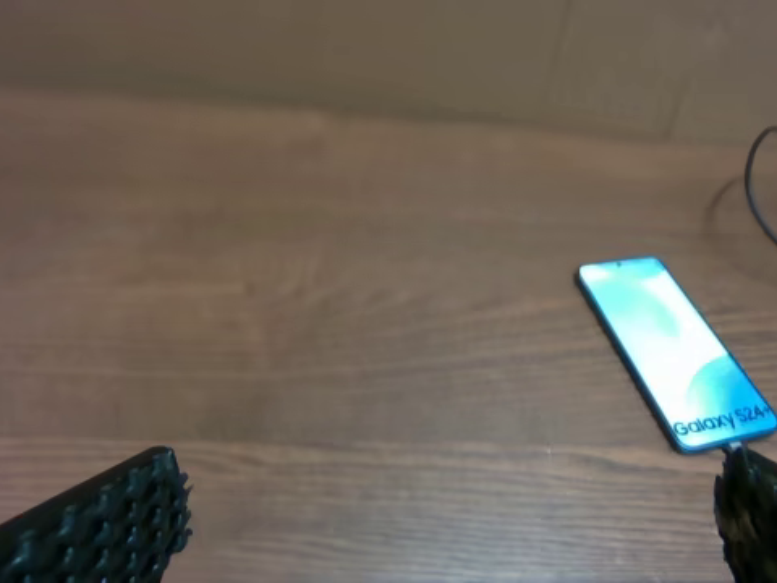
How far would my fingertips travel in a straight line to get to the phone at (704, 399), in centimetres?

29.7

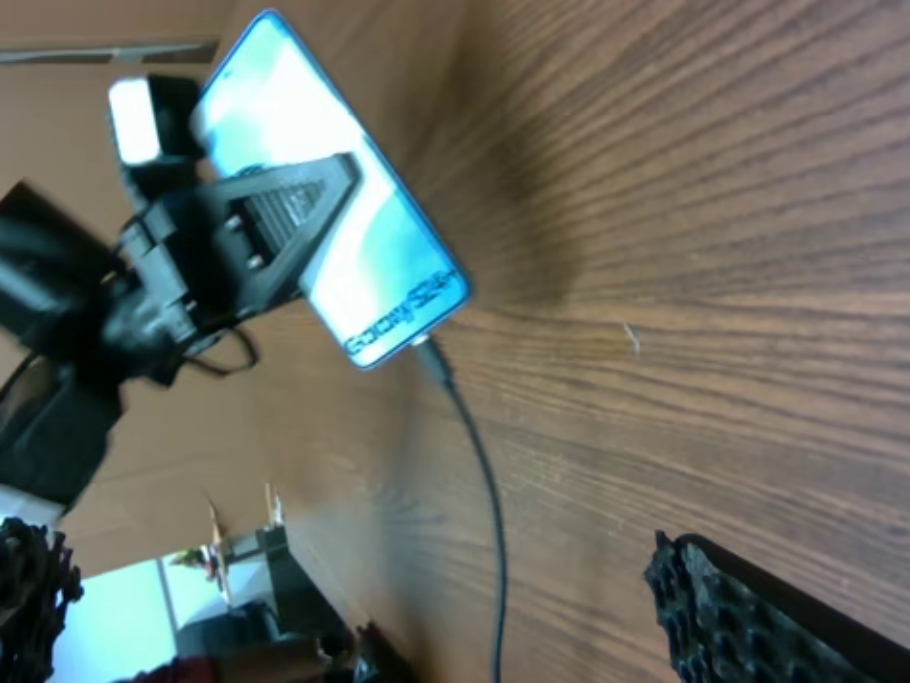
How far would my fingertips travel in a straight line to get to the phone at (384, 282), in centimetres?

19.7

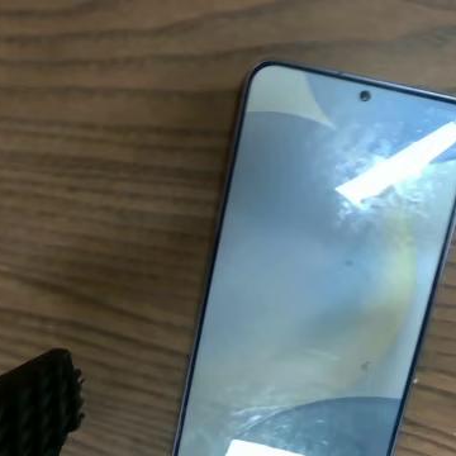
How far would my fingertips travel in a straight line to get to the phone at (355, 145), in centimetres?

7.6

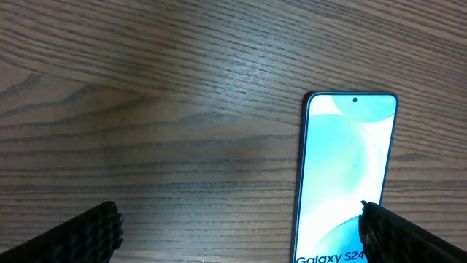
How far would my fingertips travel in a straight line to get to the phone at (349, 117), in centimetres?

12.5

